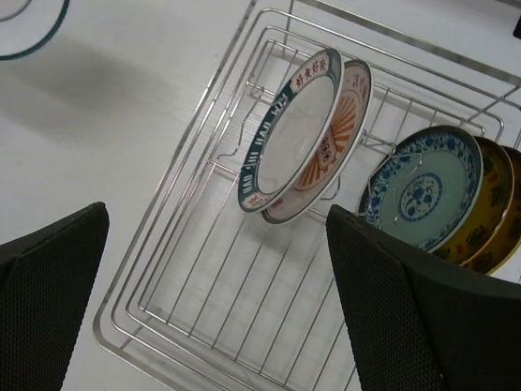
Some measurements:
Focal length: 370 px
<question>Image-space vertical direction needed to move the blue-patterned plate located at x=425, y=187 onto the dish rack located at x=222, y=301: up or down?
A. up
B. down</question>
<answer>B. down</answer>
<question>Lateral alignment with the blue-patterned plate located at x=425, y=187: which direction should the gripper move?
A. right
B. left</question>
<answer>A. right</answer>
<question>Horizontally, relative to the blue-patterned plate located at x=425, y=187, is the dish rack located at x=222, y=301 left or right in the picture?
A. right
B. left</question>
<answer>B. left</answer>
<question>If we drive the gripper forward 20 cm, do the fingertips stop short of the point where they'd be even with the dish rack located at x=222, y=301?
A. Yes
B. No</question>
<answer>B. No</answer>
